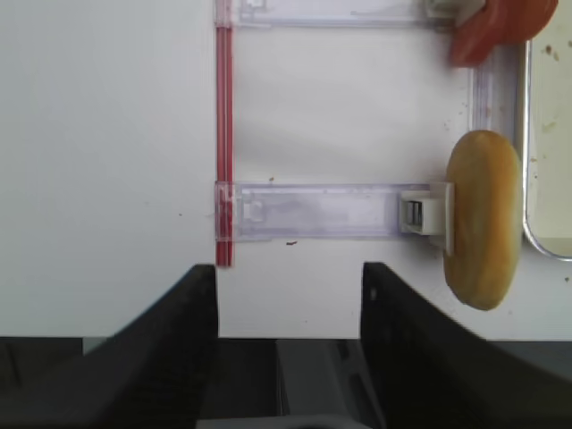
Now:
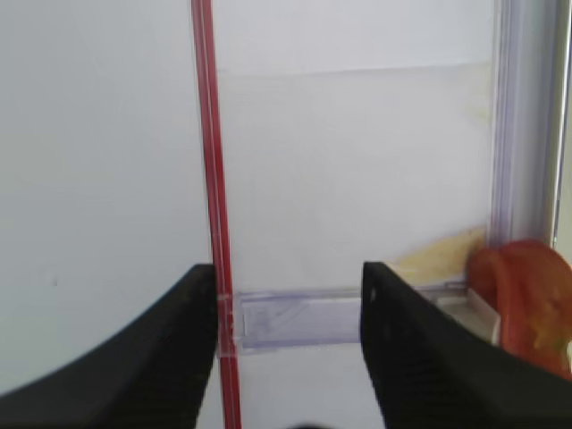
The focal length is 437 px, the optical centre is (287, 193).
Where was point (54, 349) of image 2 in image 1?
[54, 19]
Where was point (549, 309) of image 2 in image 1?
out of view
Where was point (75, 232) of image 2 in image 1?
out of view
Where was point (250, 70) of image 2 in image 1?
out of view
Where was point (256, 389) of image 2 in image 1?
[249, 78]
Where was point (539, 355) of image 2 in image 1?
out of view
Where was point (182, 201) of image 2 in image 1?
out of view
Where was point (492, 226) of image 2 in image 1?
out of view
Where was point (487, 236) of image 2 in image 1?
out of view
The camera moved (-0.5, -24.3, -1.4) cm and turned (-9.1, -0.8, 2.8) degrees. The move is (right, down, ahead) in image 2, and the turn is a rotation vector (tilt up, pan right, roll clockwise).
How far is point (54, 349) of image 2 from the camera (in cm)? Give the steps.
Match in image 1: (54, 19)
Lens distortion: small
Without the rotation = (54, 19) rotated by (9.1, 0.8, -2.8) degrees = (33, -53)
Parallax in y = -53 - 349 = -402 px
Pixels from centre = -53 - 193 = -246 px
Depth = (focal length * move down - pixels from centre * move ahead) / parallax = (437 * (-24.3) - (-246) * (-1.4)) / (-402) = (-10619.1 - 344.4) / (-402) = -10963.5 / (-402) = 27.3 cm
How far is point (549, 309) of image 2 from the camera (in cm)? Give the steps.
Match in image 1: out of view, so can't triangulate
Depth ~ 22.1 cm
